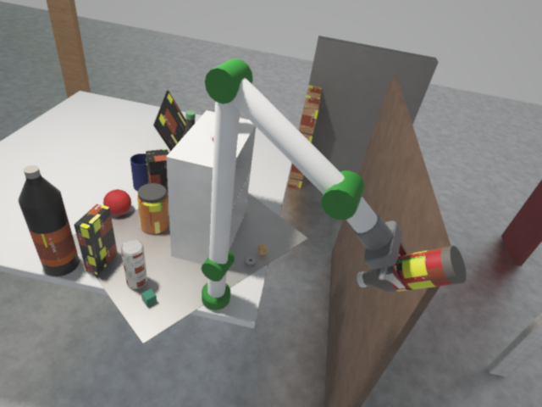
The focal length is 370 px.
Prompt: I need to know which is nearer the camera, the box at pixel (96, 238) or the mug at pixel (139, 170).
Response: the box

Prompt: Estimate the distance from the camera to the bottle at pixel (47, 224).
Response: 86.6 centimetres

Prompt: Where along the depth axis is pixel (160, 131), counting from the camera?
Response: 133.5 centimetres

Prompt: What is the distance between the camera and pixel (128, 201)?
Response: 115.7 centimetres

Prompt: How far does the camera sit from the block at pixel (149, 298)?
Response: 92.7 centimetres

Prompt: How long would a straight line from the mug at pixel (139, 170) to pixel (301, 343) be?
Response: 107.7 centimetres

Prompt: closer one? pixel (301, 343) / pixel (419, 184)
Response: pixel (419, 184)

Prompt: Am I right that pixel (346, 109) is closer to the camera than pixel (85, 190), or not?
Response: no

